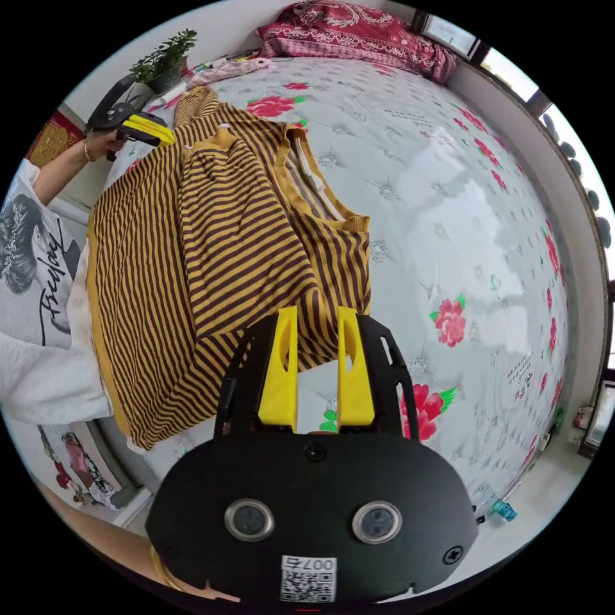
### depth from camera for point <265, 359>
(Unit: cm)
8.1 centimetres

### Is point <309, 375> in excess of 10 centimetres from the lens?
Yes

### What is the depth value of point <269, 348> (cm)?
8.7 centimetres

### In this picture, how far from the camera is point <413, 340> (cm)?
21.6 centimetres

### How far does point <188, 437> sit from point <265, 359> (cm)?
27.2 centimetres

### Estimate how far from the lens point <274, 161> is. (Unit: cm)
20.9 centimetres

